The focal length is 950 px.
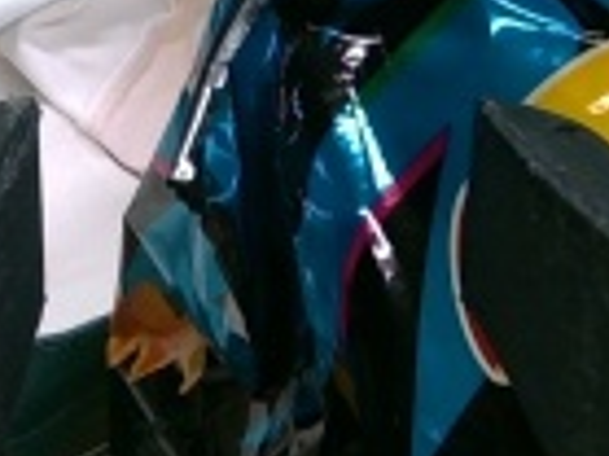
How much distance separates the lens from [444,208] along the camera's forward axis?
127 mm

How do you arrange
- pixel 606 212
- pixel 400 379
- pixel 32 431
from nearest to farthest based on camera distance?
pixel 606 212 → pixel 400 379 → pixel 32 431

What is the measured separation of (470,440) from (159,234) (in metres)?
0.06

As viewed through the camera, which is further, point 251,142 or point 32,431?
point 32,431

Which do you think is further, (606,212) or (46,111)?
(46,111)

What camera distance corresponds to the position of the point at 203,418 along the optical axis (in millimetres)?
143

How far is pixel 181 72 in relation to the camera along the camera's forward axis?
0.37 meters

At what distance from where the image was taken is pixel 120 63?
0.37 m

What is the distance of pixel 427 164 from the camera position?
0.420ft

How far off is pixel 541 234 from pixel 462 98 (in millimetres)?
46

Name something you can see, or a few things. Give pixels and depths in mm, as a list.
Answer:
- crisp bag (361, 217): 125 mm

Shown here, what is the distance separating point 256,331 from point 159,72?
0.25 metres

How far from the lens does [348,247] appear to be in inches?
4.90

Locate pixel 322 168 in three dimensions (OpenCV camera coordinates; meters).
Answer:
(0.002, -0.008, 0.126)

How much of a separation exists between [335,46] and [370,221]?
0.03 metres

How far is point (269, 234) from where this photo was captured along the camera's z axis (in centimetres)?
13.4

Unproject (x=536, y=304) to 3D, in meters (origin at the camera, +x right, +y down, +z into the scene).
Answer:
(0.021, 0.007, 0.092)

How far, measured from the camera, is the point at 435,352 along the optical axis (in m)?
0.12
